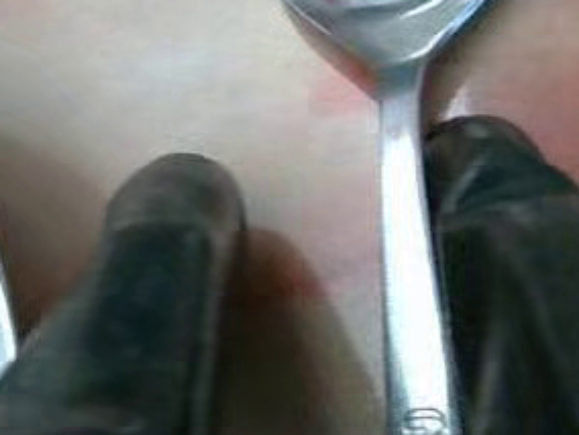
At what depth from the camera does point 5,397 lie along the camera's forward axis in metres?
0.062

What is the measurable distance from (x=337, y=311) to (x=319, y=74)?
0.033 m

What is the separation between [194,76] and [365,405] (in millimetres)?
54

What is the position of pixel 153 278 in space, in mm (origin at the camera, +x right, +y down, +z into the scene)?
(-11, 5, 69)

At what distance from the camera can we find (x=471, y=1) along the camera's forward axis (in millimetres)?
113

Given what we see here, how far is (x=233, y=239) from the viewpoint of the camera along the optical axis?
3.60 inches

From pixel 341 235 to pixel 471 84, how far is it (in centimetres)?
2.7

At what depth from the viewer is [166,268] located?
2.80 inches

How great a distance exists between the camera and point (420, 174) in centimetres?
10.3

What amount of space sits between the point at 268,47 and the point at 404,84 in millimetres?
20

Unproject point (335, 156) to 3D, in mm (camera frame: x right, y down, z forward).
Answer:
(6, -8, 105)

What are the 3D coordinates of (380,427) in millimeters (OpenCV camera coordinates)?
(10, 23, 89)

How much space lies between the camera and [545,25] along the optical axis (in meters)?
0.106

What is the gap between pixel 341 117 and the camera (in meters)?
0.107

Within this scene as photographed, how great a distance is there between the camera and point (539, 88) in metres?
0.103

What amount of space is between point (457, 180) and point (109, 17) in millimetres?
64

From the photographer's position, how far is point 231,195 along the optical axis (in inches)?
3.98
